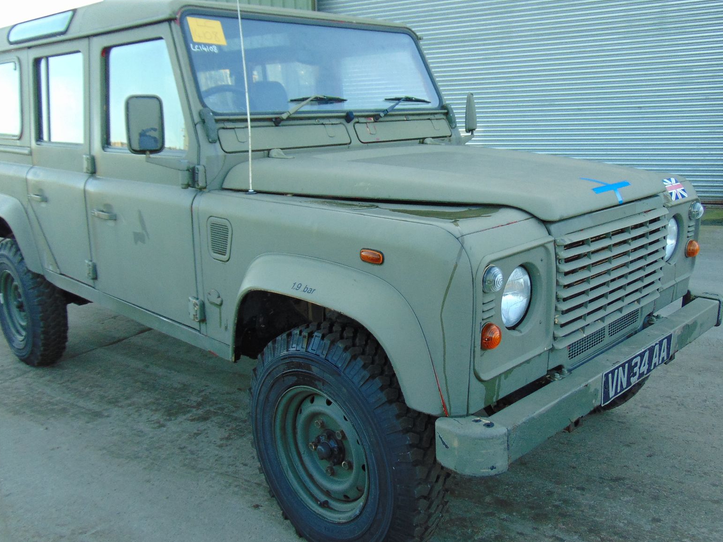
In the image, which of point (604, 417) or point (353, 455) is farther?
point (604, 417)

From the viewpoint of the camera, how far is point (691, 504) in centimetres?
279

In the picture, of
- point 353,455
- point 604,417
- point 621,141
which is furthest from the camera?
point 621,141

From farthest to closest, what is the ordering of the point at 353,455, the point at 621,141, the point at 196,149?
the point at 621,141 > the point at 196,149 > the point at 353,455

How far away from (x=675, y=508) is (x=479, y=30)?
29.4 feet

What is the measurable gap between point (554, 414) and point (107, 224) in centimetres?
238

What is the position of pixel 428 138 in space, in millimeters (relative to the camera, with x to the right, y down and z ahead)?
(364, -716, 3648)

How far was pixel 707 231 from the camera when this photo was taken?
318 inches

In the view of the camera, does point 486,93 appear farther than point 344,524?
Yes

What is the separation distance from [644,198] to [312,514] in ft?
5.89

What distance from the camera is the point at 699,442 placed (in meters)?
3.27

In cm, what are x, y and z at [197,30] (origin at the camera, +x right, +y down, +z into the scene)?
(-71, -105, 290)

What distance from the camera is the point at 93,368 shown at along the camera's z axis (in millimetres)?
4435

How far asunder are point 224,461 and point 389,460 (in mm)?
1339

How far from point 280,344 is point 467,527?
1060mm

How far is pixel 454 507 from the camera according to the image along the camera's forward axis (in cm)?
283

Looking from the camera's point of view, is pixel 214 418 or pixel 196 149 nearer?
pixel 196 149

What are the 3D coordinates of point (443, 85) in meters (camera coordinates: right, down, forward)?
(1.32, -2.99, 10.87)

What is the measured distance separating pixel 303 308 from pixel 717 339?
3173 millimetres

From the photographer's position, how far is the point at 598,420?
11.6ft

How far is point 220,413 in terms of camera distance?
3722 millimetres

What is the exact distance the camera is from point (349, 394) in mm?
2215

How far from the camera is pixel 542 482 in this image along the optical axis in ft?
9.84
